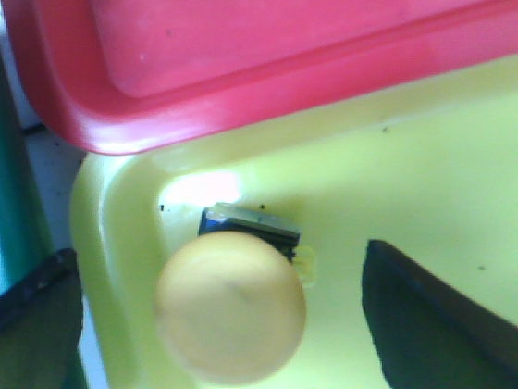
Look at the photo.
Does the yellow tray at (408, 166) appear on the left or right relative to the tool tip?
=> Right
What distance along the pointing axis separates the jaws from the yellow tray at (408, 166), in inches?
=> About 2.8 in
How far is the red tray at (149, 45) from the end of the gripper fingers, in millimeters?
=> About 112 mm
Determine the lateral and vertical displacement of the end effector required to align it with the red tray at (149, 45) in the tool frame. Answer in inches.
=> 1.3 in left and 1.9 in up
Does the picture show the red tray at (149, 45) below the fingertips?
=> No
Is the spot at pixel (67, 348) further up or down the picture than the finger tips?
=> Down
